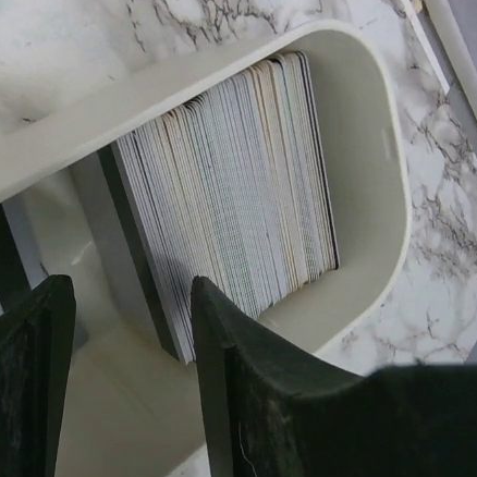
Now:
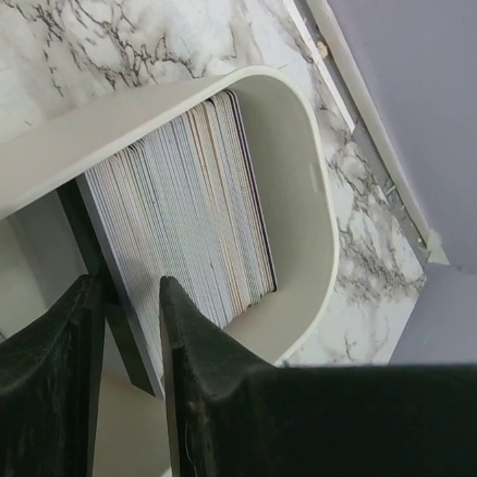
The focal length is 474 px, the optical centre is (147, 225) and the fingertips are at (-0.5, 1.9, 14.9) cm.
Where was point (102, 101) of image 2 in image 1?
[180, 56]
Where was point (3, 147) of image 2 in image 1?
[84, 101]
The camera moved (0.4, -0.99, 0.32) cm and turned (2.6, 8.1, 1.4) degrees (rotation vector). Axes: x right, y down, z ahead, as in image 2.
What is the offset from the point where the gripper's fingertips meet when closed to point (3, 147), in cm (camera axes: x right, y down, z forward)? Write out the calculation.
Same point in image 1: (84, 101)
Lens distortion: small
Without the rotation = (84, 101) rotated by (-2.6, -8.1, -1.4) degrees = (12, 123)
Disparity in y = 123 - 147 = -24 px
Pixels from centre = 123 - 225 = -102 px
Depth = (focal length * move down - pixels from centre * move ahead) / disparity = (474 * (-0.99) - (-102) * 0.32) / (-24) = (-469.26 - (-32.64)) / (-24) = -436.62 / (-24) = 18.2 cm
Right of the camera = (x - centre x) * depth / focal length = (3 - 147) * 18.2 / 474 = -5.5 cm
Down from the camera = (y - centre y) * depth / focal length = (147 - 225) * 18.2 / 474 = -3.0 cm
From the fingertips = (right, down, depth) - fingertips = (-5.5, -3.0, 18.2) - (-0.5, 1.9, 14.9) = (-5.0, -4.9, 3.3) cm
Between the fingers? no
